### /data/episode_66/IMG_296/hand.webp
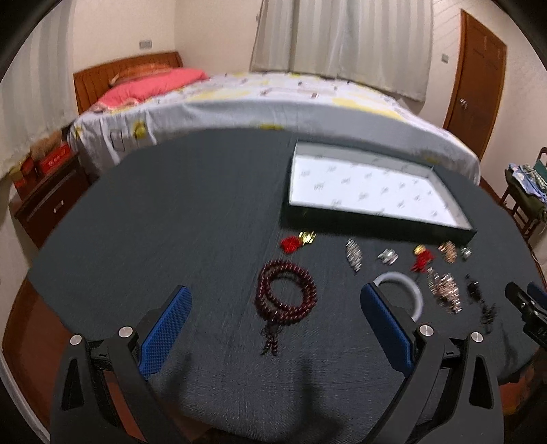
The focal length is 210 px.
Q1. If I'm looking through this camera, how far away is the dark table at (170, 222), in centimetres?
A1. about 27.1cm

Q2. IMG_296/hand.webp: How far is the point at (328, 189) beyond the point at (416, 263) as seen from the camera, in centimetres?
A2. about 10.4cm

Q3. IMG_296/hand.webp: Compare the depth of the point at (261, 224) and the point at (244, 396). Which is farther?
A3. the point at (261, 224)

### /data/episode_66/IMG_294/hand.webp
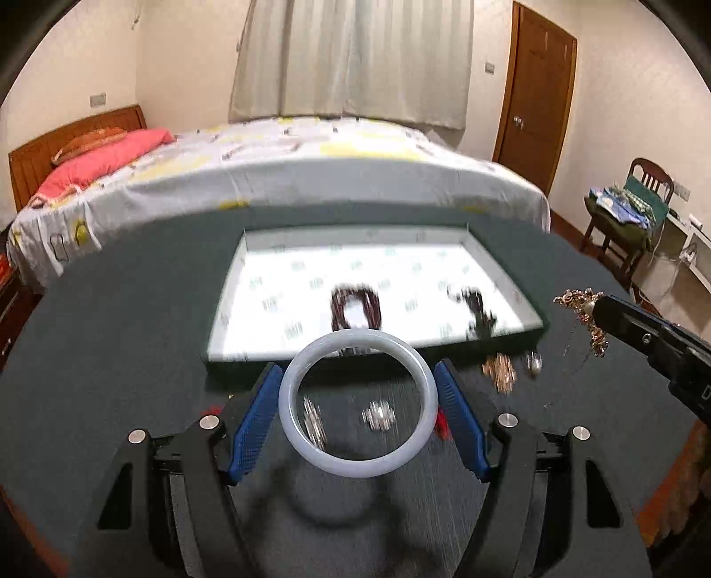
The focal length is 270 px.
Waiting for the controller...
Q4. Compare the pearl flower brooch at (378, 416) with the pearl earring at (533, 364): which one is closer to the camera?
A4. the pearl flower brooch

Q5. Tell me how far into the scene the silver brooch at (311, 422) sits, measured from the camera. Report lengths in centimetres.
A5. about 18.1cm

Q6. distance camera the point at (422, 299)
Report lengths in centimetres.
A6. about 30.0cm

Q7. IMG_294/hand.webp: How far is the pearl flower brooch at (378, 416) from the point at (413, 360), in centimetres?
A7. about 9.4cm

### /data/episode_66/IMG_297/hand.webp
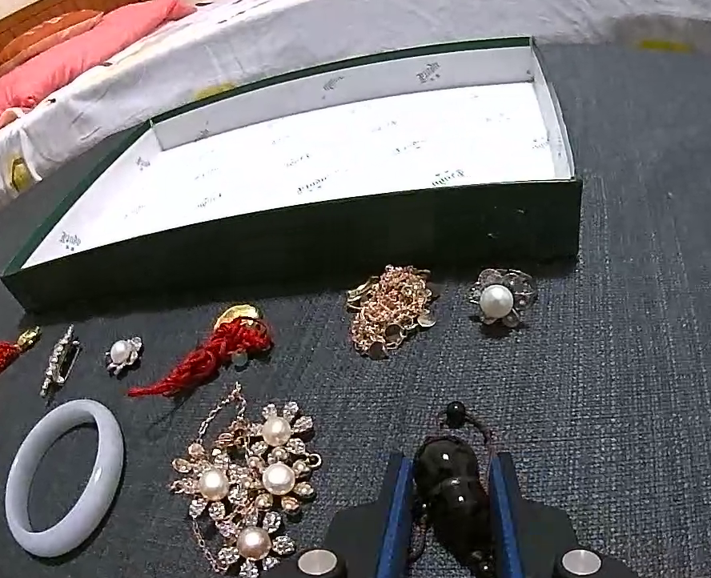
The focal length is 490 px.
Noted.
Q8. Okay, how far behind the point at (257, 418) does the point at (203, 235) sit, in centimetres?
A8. about 4.0cm

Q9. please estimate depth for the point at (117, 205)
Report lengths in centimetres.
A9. about 35.9cm

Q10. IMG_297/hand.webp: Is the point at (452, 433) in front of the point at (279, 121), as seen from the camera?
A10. yes

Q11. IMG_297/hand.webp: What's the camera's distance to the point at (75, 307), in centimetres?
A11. about 26.3cm

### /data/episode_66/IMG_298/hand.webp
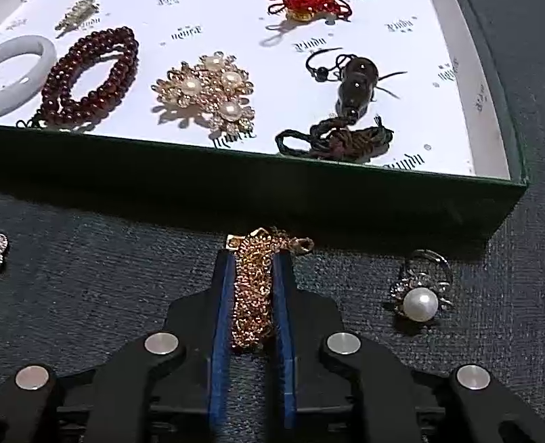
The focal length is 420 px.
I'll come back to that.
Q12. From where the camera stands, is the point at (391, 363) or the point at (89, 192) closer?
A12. the point at (391, 363)

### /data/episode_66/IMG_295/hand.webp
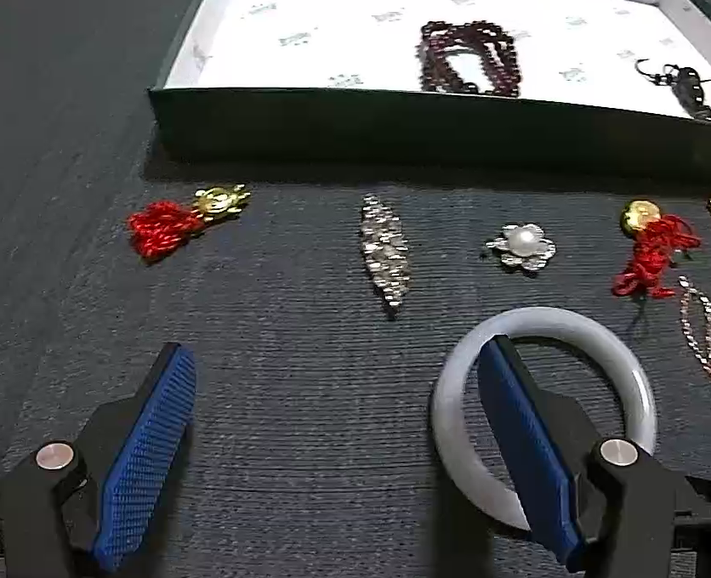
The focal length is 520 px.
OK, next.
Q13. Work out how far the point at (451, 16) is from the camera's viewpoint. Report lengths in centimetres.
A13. about 27.3cm

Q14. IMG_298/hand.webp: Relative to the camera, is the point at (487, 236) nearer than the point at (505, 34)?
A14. yes

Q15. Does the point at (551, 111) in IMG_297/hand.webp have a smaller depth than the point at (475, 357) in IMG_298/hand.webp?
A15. no

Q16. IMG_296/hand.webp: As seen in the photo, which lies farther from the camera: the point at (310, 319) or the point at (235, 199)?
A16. the point at (235, 199)

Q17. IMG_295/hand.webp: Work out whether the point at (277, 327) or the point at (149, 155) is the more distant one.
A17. the point at (149, 155)

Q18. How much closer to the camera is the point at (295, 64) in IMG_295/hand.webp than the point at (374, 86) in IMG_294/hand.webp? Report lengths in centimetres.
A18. 118.7cm

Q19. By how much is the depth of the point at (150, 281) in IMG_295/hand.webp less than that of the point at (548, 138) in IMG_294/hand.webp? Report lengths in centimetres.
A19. 155.4cm

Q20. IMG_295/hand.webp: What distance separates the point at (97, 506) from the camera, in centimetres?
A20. about 6.9cm

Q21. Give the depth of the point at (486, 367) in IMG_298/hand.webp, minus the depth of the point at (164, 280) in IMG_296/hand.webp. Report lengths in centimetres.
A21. -8.6cm

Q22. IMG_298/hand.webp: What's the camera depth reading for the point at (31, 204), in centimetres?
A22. about 15.8cm

